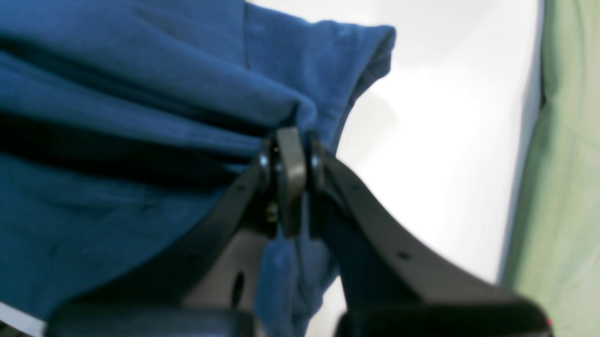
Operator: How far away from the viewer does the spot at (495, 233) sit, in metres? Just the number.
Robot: 0.195
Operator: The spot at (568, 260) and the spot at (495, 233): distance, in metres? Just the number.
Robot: 0.086
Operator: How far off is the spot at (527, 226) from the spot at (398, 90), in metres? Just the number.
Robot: 0.148
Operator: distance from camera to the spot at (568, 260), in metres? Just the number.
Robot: 0.214
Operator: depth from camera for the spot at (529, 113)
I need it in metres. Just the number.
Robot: 0.207
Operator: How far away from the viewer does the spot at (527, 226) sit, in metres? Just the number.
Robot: 0.197
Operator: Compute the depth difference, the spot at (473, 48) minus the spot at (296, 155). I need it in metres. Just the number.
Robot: 0.098
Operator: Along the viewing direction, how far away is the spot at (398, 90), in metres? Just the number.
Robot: 0.176
